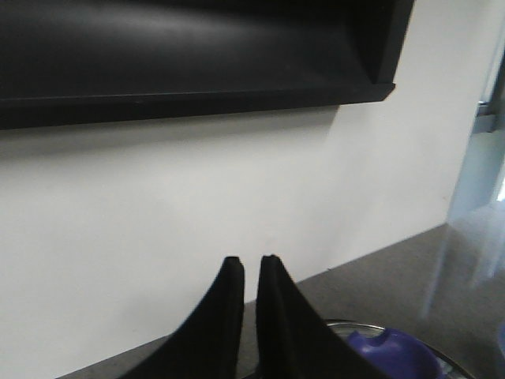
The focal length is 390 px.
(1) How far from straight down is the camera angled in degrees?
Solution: 63
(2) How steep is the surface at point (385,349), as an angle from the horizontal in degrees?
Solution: 21
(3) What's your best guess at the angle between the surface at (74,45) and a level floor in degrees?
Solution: 59
